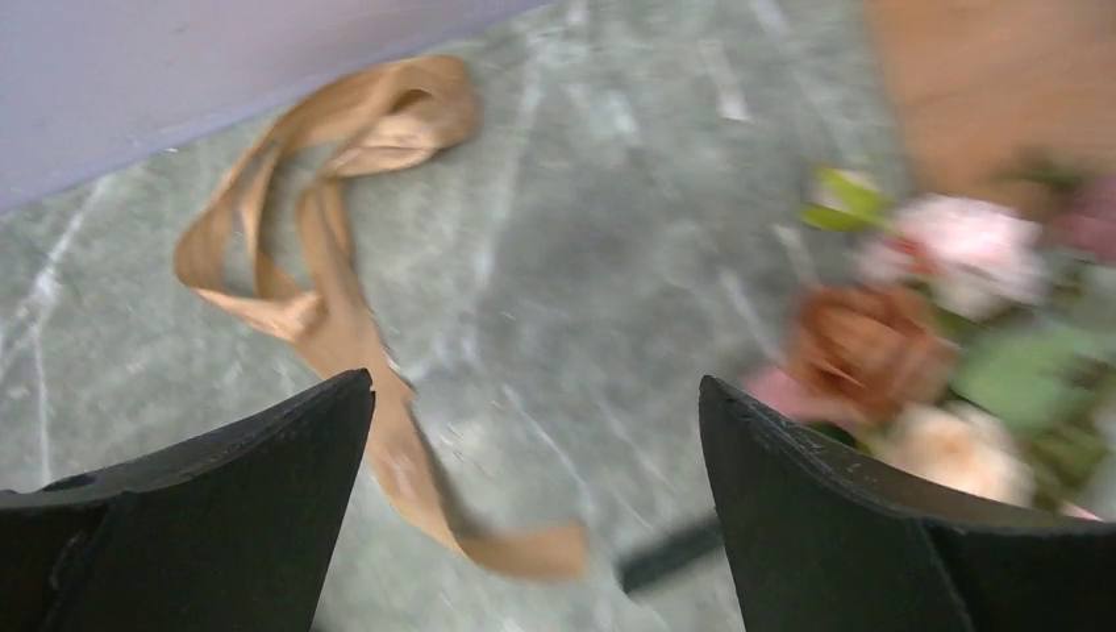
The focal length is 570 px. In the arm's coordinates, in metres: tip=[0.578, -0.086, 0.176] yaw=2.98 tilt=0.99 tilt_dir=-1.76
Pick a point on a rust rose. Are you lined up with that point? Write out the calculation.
Rust rose: at (870, 358)
Going straight down, the gripper lands at: (530, 382)
Error right in the picture ≈ 0.115 m
Error up in the picture ≈ 0.011 m
Picture right, in the arm's axes = (cos(yaw), sin(yaw)) = (cos(2.98), sin(2.98)) = (-0.987, 0.161)
Picture up, in the arm's axes = (-sin(yaw), cos(yaw)) = (-0.161, -0.987)
Move = error right * picture right + error up * picture up = 0.115 * (-0.987, 0.161) + 0.011 * (-0.161, -0.987) = (-0.115, 0.008) m
Target = tip + move = (0.578, -0.086) + (-0.115, 0.008) = (0.463, -0.078) m
Length of the move = sqrt((-0.115)^2 + 0.008^2) = 0.115 m
Lined up (within 0.02 m)? 0.115 >= 0.02, so no
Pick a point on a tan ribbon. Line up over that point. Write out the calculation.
Tan ribbon: at (396, 111)
Going straight down, the gripper lands at: (530, 382)
Error right in the picture ≈ -0.068 m
Error up in the picture ≈ 0.132 m
Picture right, in the arm's axes = (cos(yaw), sin(yaw)) = (cos(2.98), sin(2.98)) = (-0.987, 0.161)
Picture up, in the arm's axes = (-sin(yaw), cos(yaw)) = (-0.161, -0.987)
Move = error right * picture right + error up * picture up = -0.068 * (-0.987, 0.161) + 0.132 * (-0.161, -0.987) = (0.046, -0.141) m
Target = tip + move = (0.578, -0.086) + (0.046, -0.141) = (0.624, -0.227) m
Length of the move = sqrt(0.046^2 + (-0.141)^2) = 0.148 m
Lined up already (within 0.02 m)? 0.148 >= 0.02, so no
